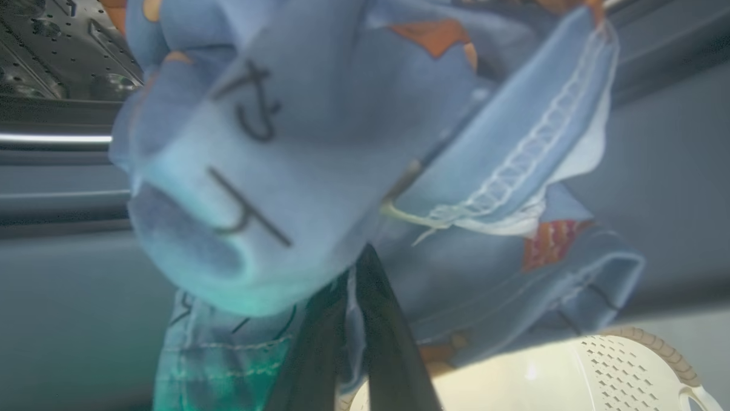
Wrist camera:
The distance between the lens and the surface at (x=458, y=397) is 0.36 metres.
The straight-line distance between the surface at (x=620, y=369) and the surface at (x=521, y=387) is 0.11 metres.
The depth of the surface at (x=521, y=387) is 0.35 metres.
